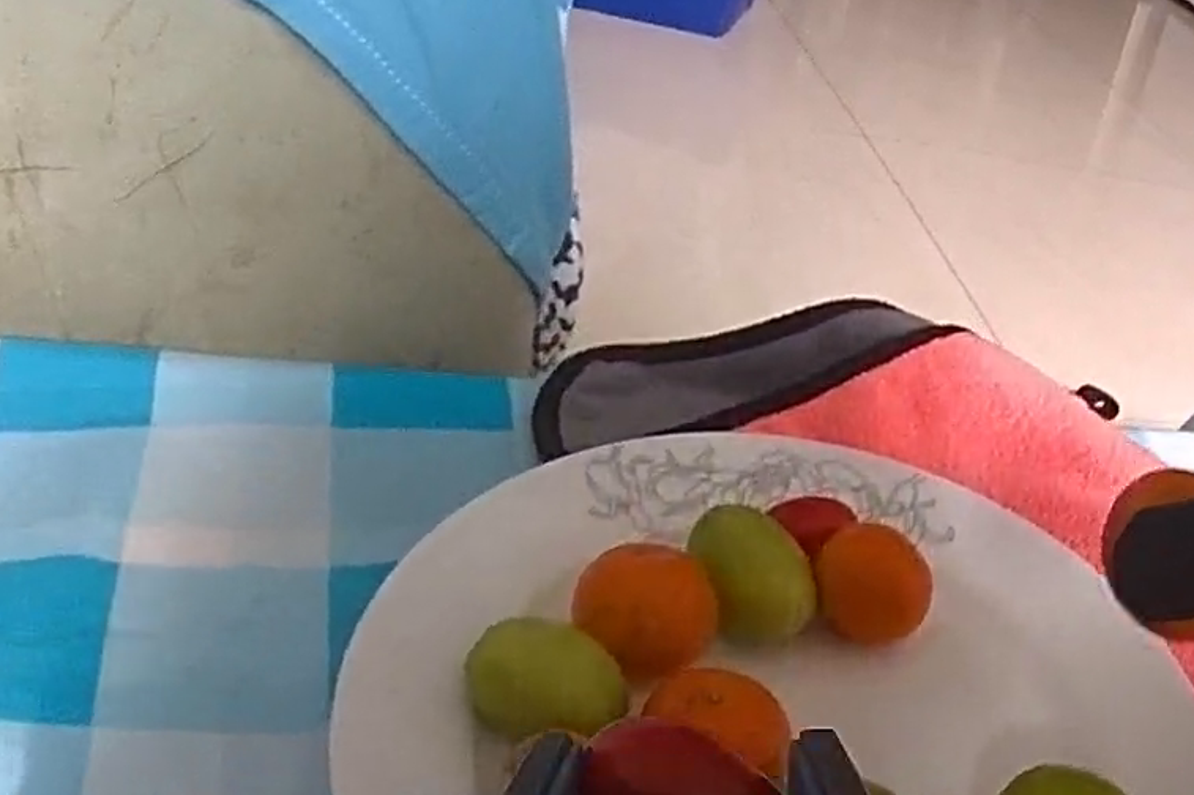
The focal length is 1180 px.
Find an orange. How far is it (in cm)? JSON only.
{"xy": [645, 601], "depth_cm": 26.0}
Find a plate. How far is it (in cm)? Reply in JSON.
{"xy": [1022, 666], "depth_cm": 28.9}
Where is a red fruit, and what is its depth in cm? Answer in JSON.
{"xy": [813, 522], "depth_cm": 29.5}
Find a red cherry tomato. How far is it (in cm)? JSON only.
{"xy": [663, 786], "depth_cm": 13.7}
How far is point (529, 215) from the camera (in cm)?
35.9
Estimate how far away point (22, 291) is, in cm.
32.7
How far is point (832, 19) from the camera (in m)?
1.884
